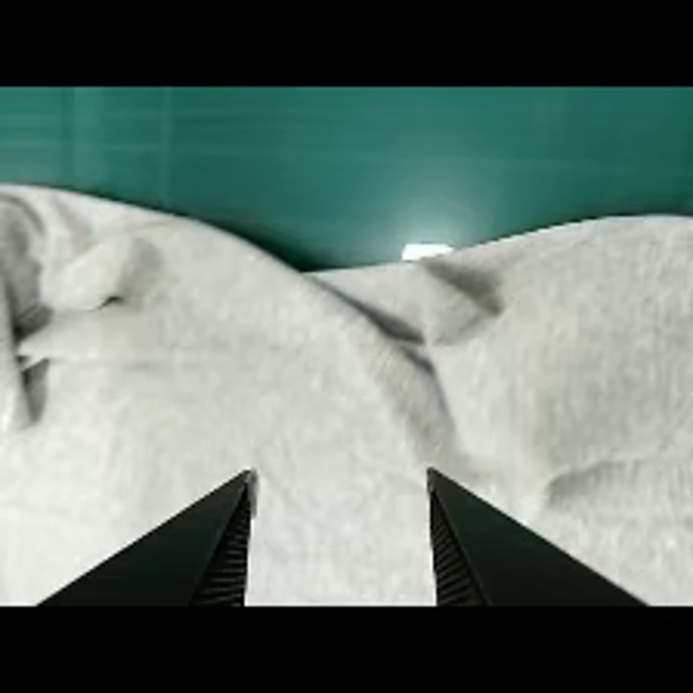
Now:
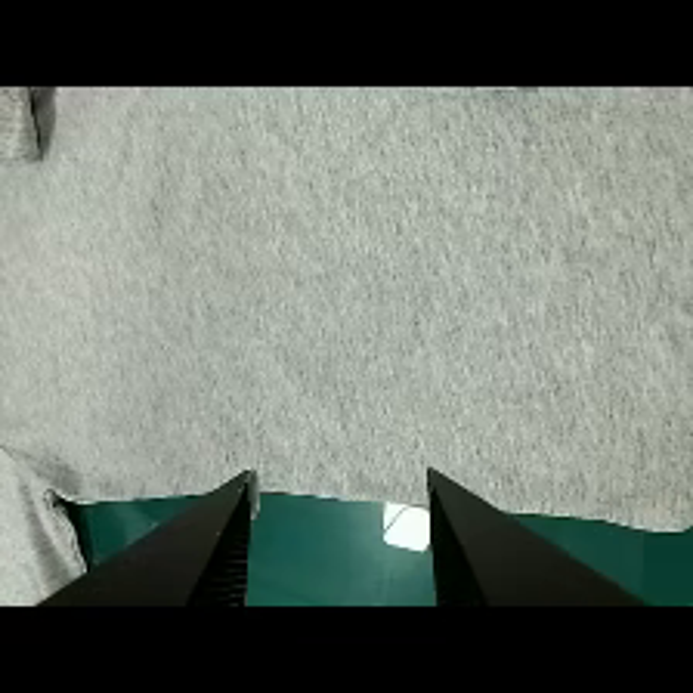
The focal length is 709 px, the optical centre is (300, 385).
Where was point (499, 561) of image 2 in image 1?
on the gripper
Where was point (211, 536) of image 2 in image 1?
on the gripper
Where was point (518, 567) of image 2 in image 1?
on the gripper
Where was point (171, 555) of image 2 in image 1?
on the gripper
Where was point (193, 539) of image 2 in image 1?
on the gripper
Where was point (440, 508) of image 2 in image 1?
on the gripper
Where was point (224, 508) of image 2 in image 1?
on the gripper
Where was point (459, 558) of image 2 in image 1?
on the gripper
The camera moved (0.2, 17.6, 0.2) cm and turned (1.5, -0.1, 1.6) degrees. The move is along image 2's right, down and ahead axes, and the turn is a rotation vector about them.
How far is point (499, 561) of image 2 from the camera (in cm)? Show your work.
Match in image 1: it moves with the camera, so can't triangulate
Estimated depth ≈ 12.5 cm
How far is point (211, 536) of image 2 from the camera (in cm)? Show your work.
Match in image 1: it moves with the camera, so can't triangulate
Estimated depth ≈ 12.7 cm
